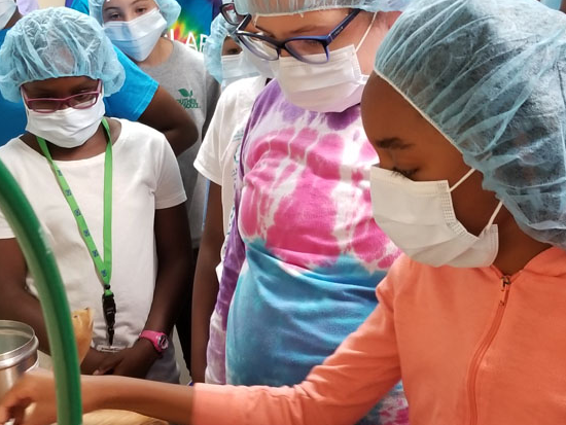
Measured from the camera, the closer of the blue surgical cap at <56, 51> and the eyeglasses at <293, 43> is the eyeglasses.
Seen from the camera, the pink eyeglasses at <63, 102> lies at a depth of 1.7 m.
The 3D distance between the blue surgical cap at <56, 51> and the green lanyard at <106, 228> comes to 0.3 m.
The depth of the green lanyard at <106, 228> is 1.7 m.
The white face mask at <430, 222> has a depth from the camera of 1.0 m.
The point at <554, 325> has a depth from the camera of 1.0 m.
